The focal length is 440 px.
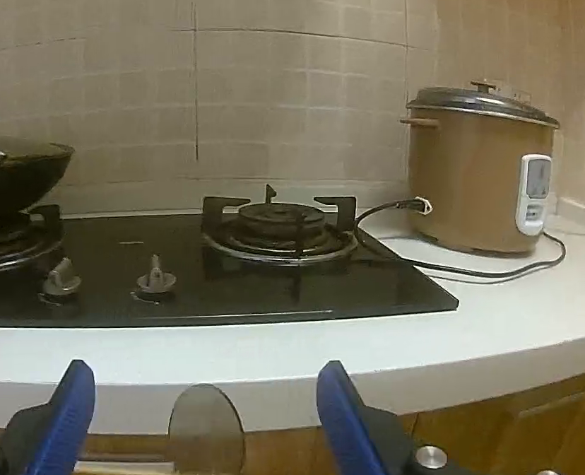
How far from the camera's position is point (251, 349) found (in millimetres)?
346

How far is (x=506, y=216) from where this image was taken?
1.983 ft

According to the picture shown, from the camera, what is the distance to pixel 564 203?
101.7 centimetres

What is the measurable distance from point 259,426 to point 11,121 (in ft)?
2.518

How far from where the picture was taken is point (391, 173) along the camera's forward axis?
0.929m

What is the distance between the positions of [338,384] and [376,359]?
24.8cm

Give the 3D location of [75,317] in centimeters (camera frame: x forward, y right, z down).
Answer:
(35.3, -19.5, 7.2)

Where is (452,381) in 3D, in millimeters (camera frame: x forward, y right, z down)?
(347, 144, 120)

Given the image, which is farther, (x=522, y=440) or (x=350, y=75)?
(x=350, y=75)

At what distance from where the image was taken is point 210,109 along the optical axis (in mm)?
809

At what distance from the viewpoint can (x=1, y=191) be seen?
438 mm

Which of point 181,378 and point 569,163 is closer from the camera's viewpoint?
point 181,378

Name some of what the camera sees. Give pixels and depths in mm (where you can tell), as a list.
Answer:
- black hob [140,279]: 418 mm
- white counter [282,350]: 345 mm
- rice cooker [480,173]: 604 mm
- spoon [205,428]

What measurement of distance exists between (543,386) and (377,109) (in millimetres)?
646

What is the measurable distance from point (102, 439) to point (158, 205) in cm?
60.0

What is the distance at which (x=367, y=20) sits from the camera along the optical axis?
830 mm

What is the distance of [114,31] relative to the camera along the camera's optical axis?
28.47 inches

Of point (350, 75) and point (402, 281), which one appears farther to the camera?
point (350, 75)
